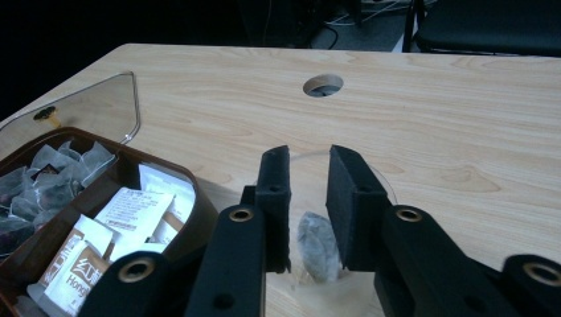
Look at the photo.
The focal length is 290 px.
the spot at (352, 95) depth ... 32.8 centimeters
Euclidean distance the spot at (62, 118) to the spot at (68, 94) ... 9.9 centimeters
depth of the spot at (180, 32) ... 158.1 centimeters
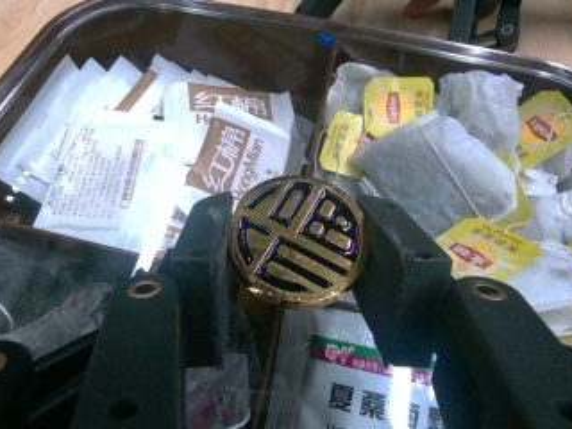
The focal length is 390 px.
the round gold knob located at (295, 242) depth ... 8.1 centimeters
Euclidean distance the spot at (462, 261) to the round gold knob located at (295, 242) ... 7.8 centimeters
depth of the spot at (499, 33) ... 20.9 centimeters
